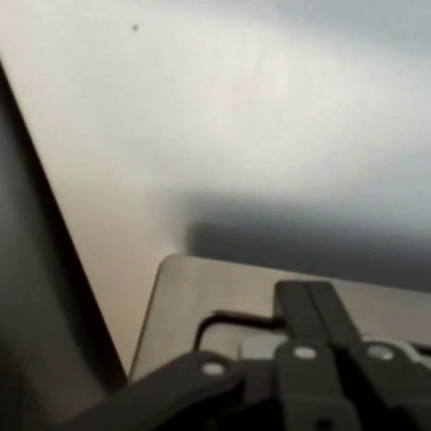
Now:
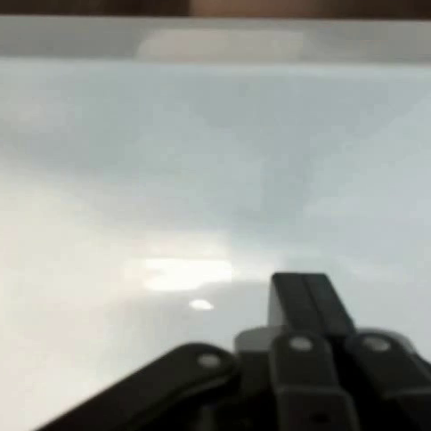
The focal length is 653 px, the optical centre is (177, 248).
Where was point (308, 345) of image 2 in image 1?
on the gripper
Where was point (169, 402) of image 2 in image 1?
on the gripper
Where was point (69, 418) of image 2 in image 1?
on the gripper
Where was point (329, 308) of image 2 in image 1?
on the gripper
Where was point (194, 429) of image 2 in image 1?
on the gripper
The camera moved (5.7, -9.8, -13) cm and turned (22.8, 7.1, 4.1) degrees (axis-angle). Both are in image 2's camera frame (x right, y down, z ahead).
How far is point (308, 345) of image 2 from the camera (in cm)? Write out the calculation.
Match in image 1: it moves with the camera, so can't triangulate
Depth by eye ≈ 12.7 cm
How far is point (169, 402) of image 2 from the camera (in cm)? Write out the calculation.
Match in image 1: it moves with the camera, so can't triangulate
Depth by eye ≈ 10.7 cm
